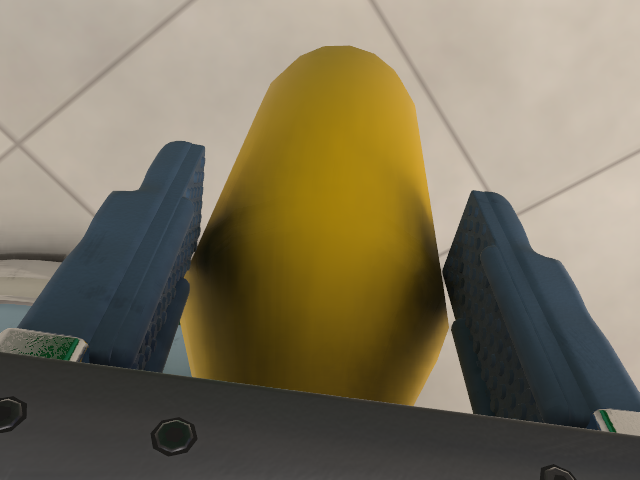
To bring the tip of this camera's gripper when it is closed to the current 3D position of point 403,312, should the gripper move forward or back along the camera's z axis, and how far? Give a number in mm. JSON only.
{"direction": "back", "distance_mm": 22}

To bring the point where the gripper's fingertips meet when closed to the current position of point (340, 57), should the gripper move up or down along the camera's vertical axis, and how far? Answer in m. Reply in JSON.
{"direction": "up", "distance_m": 0.069}

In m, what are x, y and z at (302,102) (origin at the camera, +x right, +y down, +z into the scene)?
(-0.006, -0.048, 0.196)

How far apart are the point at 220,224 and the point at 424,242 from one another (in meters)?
0.055

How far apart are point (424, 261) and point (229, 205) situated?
55mm

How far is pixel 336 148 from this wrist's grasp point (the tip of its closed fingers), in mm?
22

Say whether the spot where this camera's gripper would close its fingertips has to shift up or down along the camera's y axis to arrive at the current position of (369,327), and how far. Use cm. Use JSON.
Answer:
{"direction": "down", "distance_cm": 2.7}

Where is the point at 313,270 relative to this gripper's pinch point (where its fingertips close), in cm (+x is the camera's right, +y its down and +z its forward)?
(-0.5, 1.5, -2.6)

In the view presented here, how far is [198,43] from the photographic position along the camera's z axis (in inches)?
16.54

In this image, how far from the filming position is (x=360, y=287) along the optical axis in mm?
127

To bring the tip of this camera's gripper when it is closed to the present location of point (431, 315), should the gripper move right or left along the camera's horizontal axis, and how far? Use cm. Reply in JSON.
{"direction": "right", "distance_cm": 2.5}

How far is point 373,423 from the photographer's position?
0.065m

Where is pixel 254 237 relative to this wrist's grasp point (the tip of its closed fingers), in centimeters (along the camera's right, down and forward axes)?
(-1.9, 0.7, -1.8)

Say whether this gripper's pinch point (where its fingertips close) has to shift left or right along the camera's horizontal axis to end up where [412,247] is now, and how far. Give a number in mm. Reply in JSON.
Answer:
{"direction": "right", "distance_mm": 20}

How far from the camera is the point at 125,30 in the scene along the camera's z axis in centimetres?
41.6

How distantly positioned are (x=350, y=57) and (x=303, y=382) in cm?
16.2

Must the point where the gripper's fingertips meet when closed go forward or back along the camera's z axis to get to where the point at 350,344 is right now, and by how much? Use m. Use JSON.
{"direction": "back", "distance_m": 0.033}

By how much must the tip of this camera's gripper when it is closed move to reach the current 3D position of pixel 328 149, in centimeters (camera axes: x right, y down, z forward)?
(-0.1, -1.9, 1.0)

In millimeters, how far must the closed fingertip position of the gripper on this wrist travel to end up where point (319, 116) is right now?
45

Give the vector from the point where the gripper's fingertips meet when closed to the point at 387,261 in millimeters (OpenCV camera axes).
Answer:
(13, 13, -19)
